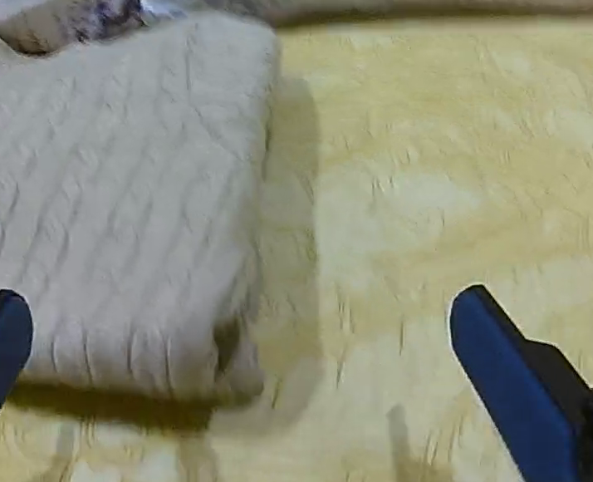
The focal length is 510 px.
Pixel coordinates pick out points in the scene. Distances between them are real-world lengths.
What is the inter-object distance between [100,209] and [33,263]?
1.17 inches

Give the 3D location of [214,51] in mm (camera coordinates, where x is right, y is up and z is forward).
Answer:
(-38, 88, 225)

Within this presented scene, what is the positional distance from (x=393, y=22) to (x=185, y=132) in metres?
0.200

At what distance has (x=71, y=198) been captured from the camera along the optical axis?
170mm

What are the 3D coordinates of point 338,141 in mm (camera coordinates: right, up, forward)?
(21, 49, 250)

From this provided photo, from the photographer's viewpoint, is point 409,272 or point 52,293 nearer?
point 52,293

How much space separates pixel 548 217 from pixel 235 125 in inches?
5.44

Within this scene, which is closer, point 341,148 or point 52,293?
point 52,293

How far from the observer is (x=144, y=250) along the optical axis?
0.489 ft

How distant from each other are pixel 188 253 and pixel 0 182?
94 mm

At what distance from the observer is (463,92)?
0.872 ft

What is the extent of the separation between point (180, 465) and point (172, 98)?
143mm

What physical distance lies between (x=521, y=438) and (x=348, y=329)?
102 millimetres

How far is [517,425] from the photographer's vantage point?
0.086m

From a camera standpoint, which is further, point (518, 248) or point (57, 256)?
point (518, 248)

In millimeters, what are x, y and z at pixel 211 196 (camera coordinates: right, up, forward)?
(-27, 14, 159)

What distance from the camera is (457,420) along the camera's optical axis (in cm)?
15.5

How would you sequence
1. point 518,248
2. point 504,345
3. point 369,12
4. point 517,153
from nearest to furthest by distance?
1. point 504,345
2. point 518,248
3. point 517,153
4. point 369,12

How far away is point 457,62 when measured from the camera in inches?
11.23

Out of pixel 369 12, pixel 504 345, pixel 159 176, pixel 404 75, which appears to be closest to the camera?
pixel 504 345

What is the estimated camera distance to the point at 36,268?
15.1cm

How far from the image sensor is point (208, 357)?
13.3 centimetres

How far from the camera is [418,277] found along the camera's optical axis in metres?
0.194
